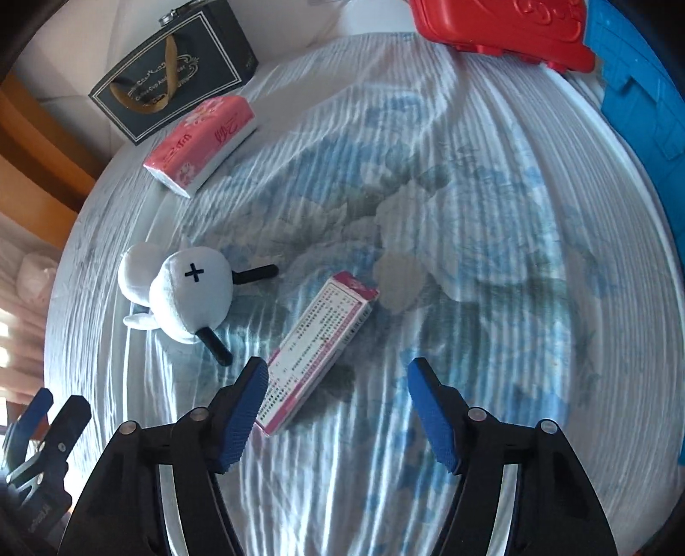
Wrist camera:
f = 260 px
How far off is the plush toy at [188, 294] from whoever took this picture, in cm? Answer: 13.2 cm
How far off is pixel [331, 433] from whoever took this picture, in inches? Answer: 5.6 in
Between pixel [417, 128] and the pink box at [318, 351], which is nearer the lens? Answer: the pink box at [318, 351]
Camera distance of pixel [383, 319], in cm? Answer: 15.9 cm
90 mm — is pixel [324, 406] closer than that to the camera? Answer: no
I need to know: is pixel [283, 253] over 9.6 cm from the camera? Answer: yes
